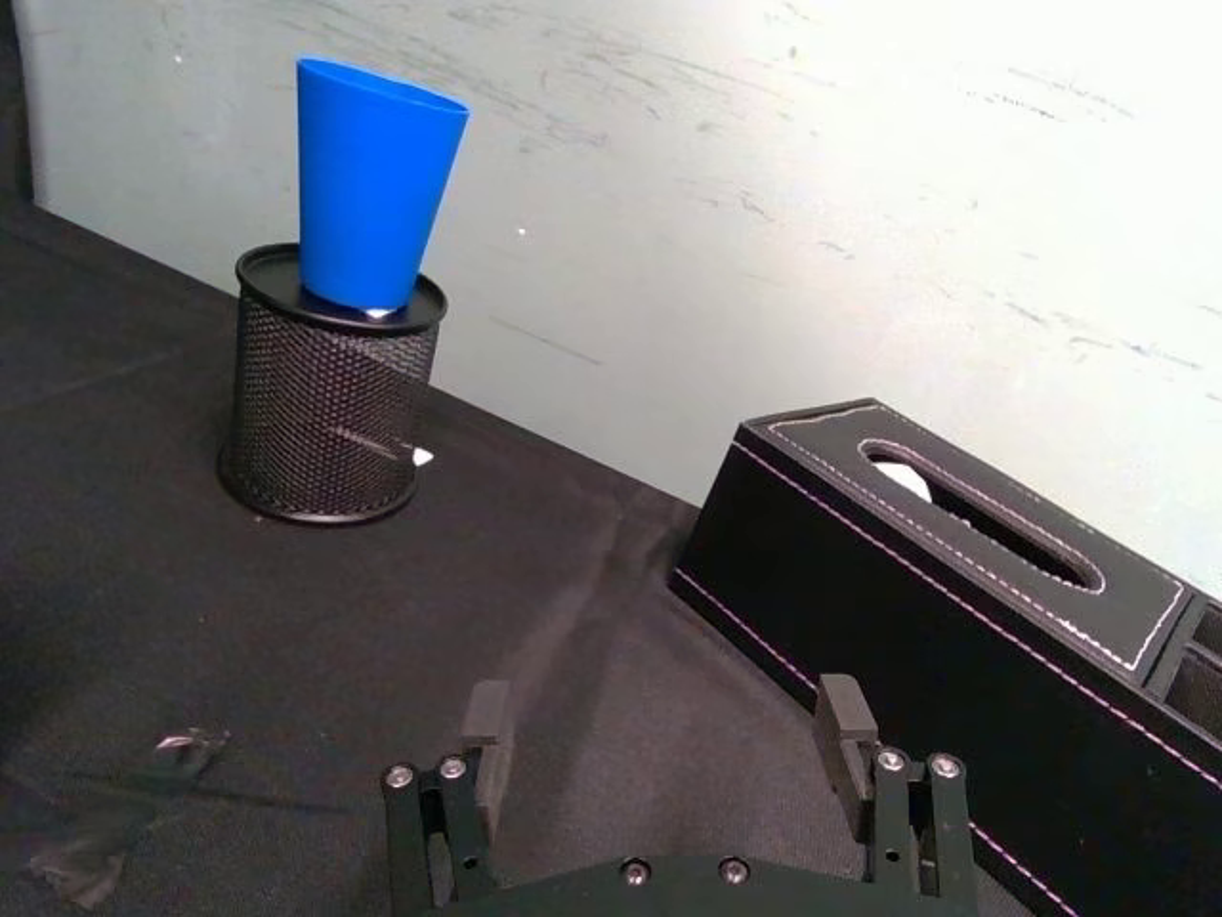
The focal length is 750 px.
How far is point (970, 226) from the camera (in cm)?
56.2
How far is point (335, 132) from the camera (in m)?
0.261
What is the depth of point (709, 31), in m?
0.575
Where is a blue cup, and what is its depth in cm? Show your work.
Location: (379, 138)
Endpoints: (300, 171), (435, 213)
Apparent size = sqrt((435 - 300)**2 + (213 - 171)**2) = 141 px
Actual size ~ 5.0 cm
Depth = focal length * actual size / apparent size = 750 * 5.0 / 141 = 26.6 cm
